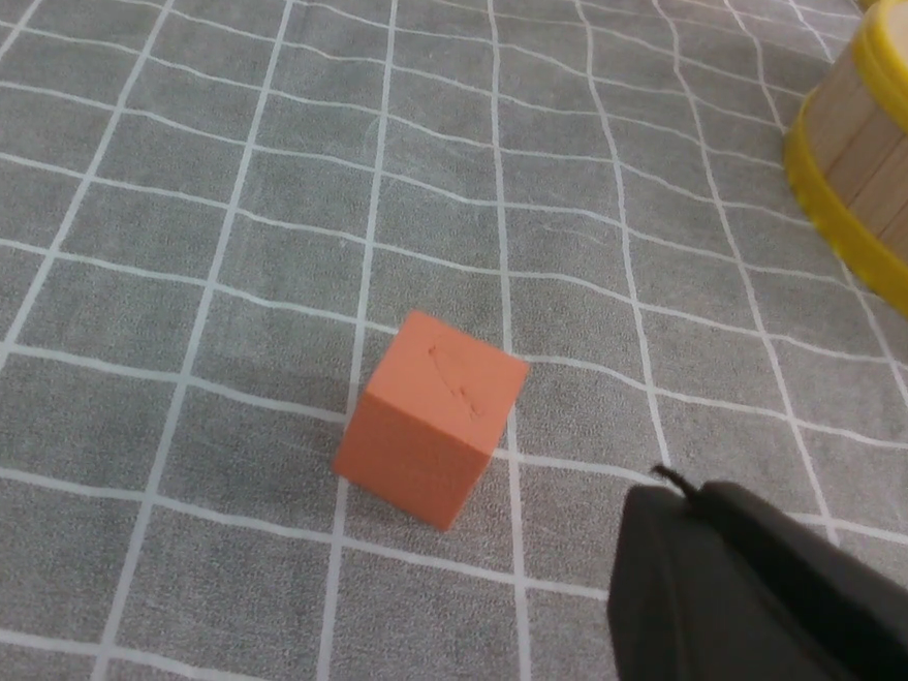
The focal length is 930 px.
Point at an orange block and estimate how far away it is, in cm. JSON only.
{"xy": [434, 419], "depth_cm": 22.5}
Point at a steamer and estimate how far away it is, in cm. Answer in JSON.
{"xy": [885, 155], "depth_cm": 35.9}
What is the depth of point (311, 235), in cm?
31.7
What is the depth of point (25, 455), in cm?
23.0
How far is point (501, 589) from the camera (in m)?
0.24
